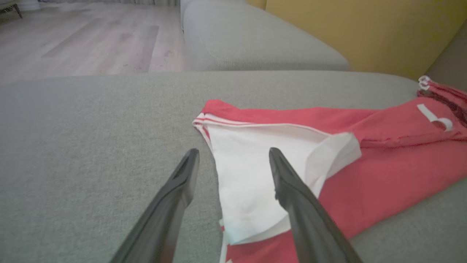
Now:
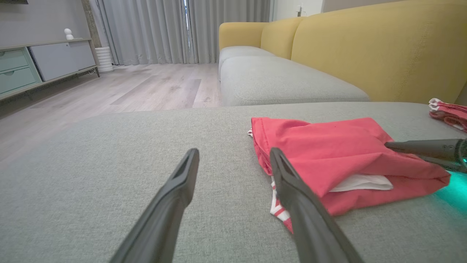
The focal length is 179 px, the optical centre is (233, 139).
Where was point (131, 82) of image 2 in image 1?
[67, 26]
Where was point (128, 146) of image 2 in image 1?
[58, 145]
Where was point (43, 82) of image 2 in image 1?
out of view
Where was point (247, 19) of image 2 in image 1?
out of view
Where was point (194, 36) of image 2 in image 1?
out of view
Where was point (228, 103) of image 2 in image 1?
[198, 63]
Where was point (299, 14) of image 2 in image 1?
out of view
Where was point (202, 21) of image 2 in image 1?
out of view
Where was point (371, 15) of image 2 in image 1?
out of view
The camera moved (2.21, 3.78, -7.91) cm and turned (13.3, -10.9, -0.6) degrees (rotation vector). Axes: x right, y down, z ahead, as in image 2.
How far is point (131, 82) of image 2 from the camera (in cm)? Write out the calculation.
Same point in image 1: (67, 26)
Lens distortion: too large to triangulate
Depth ≈ 218.1 cm
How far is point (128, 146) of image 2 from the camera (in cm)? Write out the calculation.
Same point in image 1: (58, 145)
Lens distortion: too large to triangulate
Depth ≈ 28.3 cm
